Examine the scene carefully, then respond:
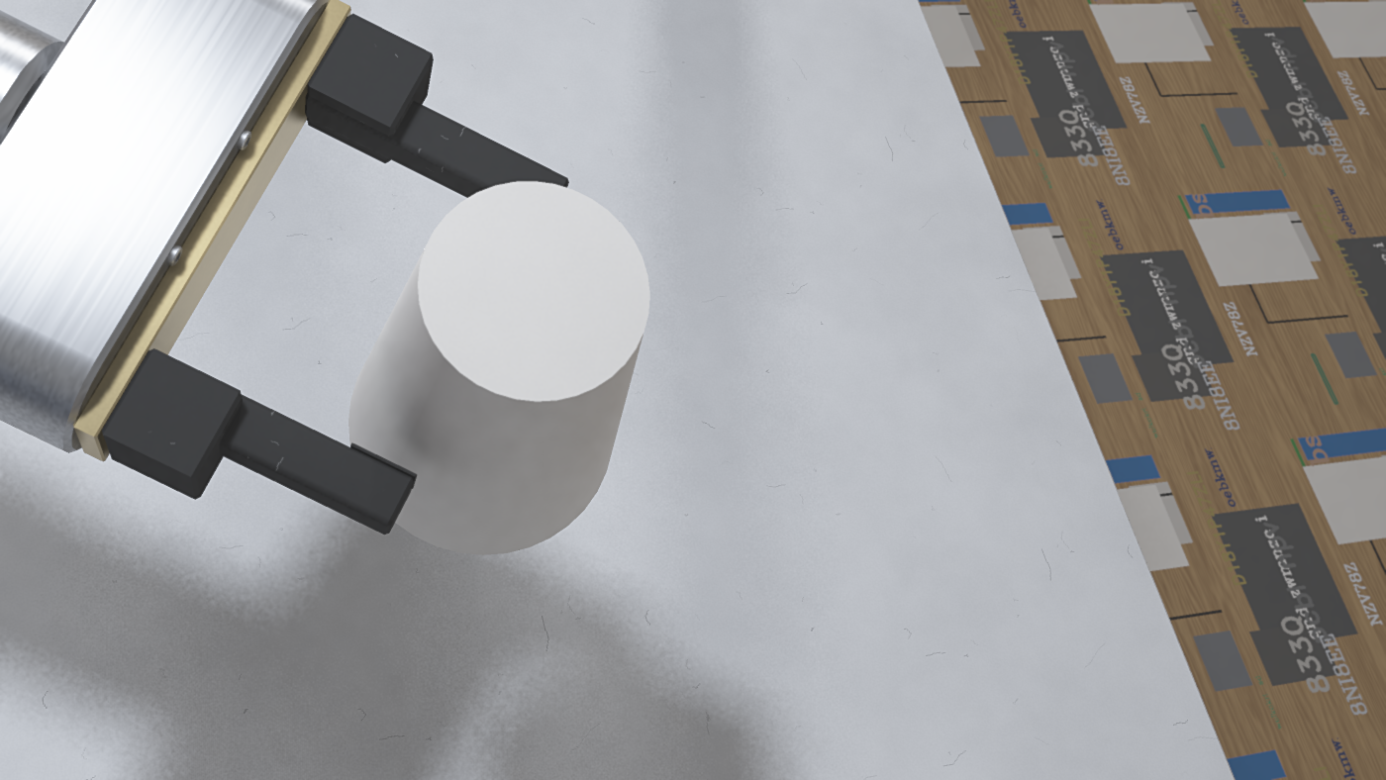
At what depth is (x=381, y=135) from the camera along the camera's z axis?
1.511 feet

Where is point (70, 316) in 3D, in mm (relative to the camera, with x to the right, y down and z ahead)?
(-142, -17, 417)

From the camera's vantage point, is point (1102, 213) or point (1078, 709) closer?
point (1078, 709)

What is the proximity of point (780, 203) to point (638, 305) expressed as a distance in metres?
0.411

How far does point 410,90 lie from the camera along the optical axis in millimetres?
459

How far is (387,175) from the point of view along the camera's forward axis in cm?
76.1

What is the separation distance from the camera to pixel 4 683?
61.0 cm

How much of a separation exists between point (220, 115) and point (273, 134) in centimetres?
1.5

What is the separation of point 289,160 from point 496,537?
0.319 m

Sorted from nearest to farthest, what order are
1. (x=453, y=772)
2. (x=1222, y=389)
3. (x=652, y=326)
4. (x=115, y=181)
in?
1. (x=115, y=181)
2. (x=453, y=772)
3. (x=652, y=326)
4. (x=1222, y=389)

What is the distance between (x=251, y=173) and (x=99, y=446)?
0.246 feet

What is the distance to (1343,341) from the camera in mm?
1783

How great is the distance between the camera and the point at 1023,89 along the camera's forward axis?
1.846 metres

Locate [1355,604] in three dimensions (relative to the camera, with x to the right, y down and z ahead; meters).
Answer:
(0.587, 0.190, 1.619)

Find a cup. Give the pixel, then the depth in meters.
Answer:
[506, 367], 0.397 meters

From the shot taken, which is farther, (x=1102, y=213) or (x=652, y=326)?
(x=1102, y=213)

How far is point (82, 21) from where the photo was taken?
1.439 feet

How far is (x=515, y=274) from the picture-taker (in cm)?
40.4
